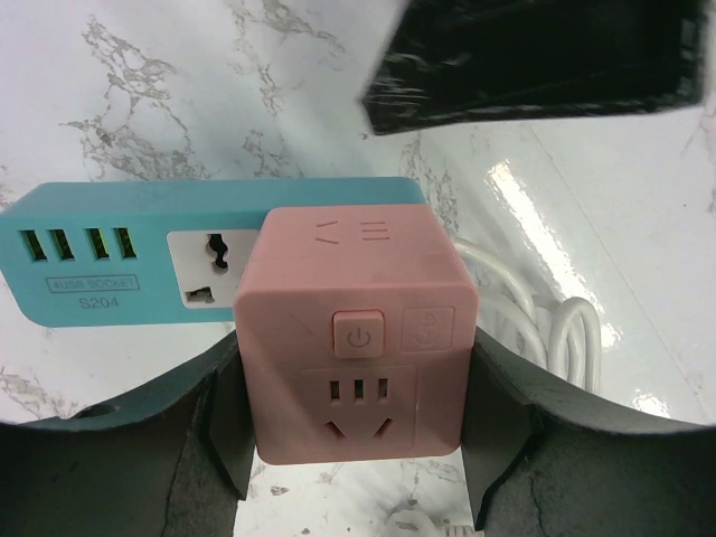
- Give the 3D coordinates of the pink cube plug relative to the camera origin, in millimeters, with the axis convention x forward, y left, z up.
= (105, 2, -16)
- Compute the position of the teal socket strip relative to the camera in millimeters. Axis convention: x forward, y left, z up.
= (154, 81, 6)
